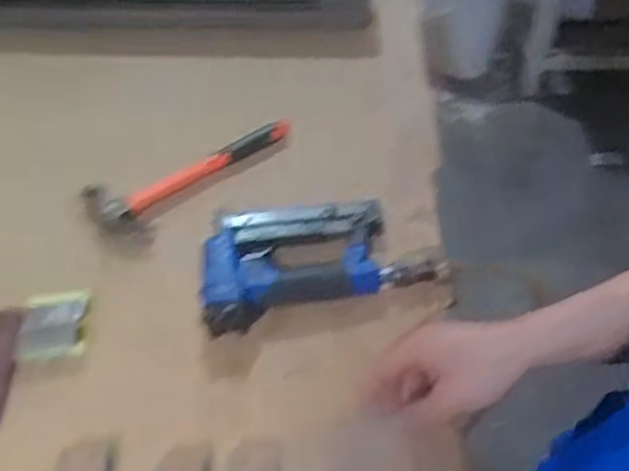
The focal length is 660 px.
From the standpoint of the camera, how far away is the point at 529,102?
7.159 ft

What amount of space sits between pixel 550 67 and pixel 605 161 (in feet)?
1.239

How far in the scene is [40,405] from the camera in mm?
607

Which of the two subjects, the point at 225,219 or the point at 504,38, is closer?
the point at 225,219

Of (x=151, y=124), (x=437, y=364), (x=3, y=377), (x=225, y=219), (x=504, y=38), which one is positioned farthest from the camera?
(x=504, y=38)

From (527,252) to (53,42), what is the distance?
162.4 centimetres

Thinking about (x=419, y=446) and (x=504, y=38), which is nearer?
(x=419, y=446)

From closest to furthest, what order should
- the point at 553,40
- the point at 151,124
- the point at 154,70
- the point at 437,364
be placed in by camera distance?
the point at 437,364, the point at 154,70, the point at 151,124, the point at 553,40

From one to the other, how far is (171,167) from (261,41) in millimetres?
387

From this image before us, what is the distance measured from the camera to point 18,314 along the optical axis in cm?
65.4

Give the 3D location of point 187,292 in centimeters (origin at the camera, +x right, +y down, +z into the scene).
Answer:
(-13.0, 5.9, 67.7)

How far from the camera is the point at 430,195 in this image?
2.518 feet

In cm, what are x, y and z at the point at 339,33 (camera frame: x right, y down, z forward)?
(4.1, -33.0, 108.5)

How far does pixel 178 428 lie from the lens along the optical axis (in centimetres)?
57.6

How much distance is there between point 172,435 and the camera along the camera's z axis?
57.4 centimetres

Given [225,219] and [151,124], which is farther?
[151,124]

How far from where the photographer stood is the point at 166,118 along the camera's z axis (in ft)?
3.848

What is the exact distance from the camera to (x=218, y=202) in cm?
81.3

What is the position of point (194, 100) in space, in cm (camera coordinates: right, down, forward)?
(-20.3, -22.8, 112.2)

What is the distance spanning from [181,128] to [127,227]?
0.510 m

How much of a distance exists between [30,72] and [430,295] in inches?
30.96

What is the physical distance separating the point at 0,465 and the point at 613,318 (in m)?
0.514

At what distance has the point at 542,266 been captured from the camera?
2.202m
